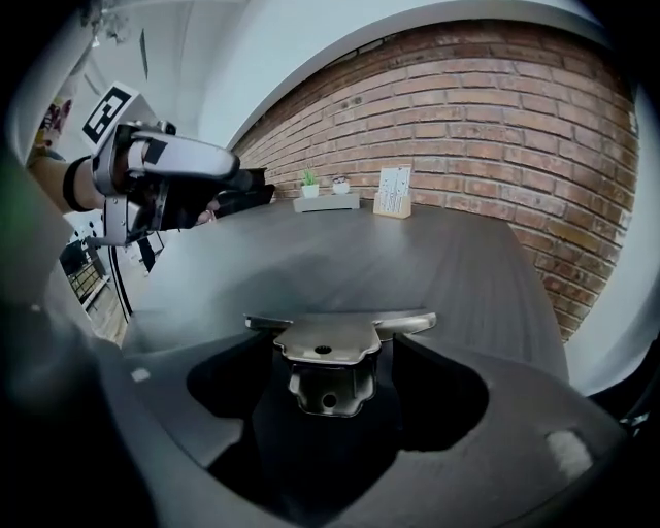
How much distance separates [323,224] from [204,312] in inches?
12.80

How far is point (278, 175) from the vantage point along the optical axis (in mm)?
1067

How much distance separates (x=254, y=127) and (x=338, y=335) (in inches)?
64.85

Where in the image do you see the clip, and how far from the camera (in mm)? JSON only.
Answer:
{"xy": [328, 337], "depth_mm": 99}

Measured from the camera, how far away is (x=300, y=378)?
8.3 cm

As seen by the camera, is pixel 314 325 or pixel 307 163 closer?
pixel 314 325

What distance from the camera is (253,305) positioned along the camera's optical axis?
16.4 cm

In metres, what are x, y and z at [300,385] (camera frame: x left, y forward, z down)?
(0.019, 0.082, 0.078)

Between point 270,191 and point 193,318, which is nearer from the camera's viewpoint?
point 193,318

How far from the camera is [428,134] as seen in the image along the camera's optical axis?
38.6 cm

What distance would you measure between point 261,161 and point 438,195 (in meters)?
1.356

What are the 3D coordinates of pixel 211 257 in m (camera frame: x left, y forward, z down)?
(0.262, 0.299, -0.007)

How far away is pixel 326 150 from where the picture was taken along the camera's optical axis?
694 mm

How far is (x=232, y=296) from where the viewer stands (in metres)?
0.180

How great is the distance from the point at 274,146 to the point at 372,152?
0.805 metres

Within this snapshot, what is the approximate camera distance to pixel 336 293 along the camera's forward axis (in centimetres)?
17.0

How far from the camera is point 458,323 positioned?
11.3cm

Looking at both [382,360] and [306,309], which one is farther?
[306,309]
